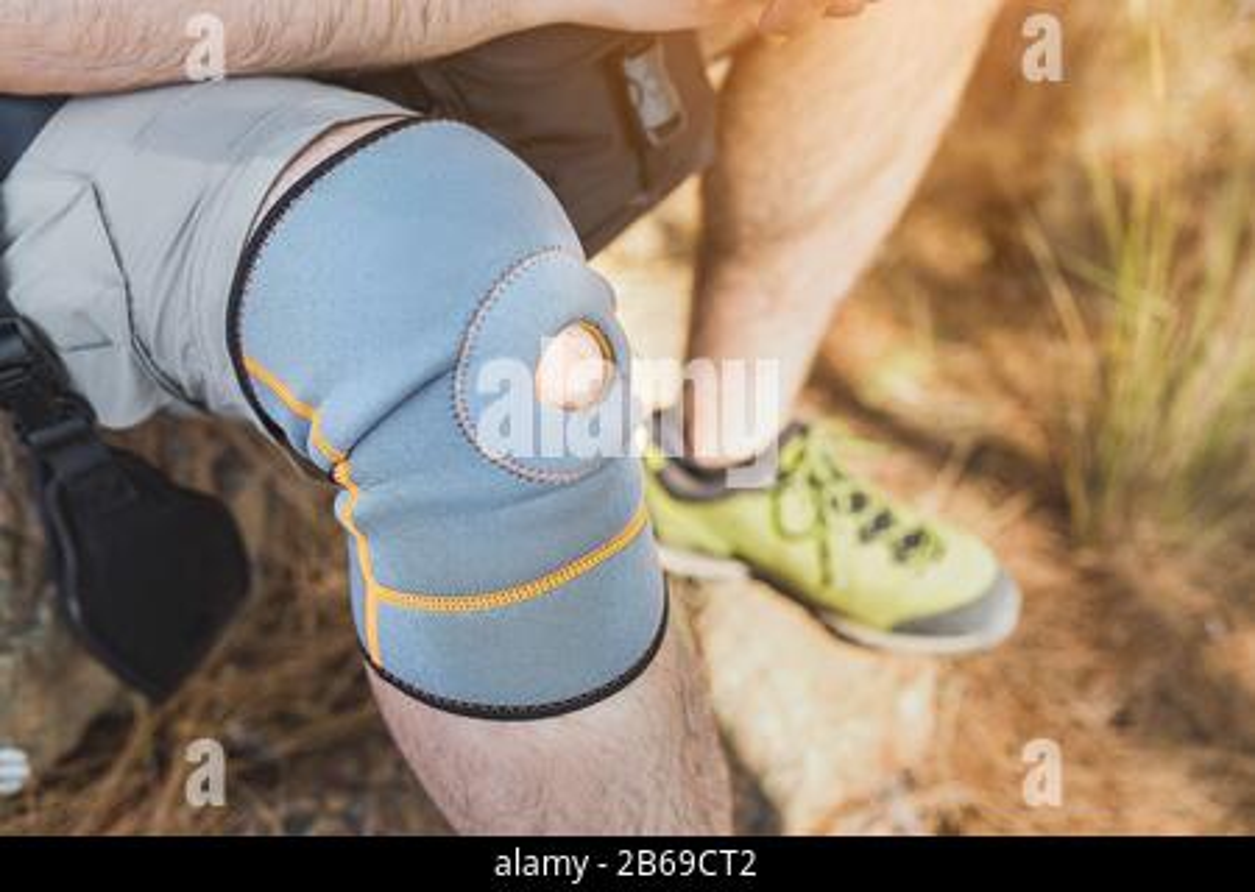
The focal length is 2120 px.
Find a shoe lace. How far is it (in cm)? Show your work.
Location: (843, 511)
Edges: (782, 472), (927, 564)
Size in pixels = sqrt((927 - 782)^2 + (564 - 472)^2) = 172 px
True size ≈ 11.5 cm
Depth = focal length * true size / size in pixels = 2120 * 11.5 / 172 = 141.7 cm
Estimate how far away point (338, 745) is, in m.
1.310
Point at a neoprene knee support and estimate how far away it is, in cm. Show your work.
Location: (419, 416)
Edges: (352, 149), (553, 712)
Size in pixels = sqrt((553 - 352)^2 + (712 - 149)^2) = 598 px
True size ≈ 27.3 cm
Depth = focal length * true size / size in pixels = 2120 * 27.3 / 598 = 96.8 cm
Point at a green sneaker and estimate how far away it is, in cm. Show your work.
Location: (835, 550)
Edges: (648, 478), (1016, 617)
Size in pixels = sqrt((1016 - 648)^2 + (617 - 478)^2) = 393 px
True size ≈ 26.3 cm
Depth = focal length * true size / size in pixels = 2120 * 26.3 / 393 = 141.9 cm
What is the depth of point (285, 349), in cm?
96.2
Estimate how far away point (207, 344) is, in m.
0.999
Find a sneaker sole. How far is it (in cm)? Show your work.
Location: (838, 620)
Edges: (659, 558), (994, 648)
Size in pixels = sqrt((994 - 659)^2 + (648 - 558)^2) = 347 px
True size ≈ 23.5 cm
Depth = focal length * true size / size in pixels = 2120 * 23.5 / 347 = 143.6 cm
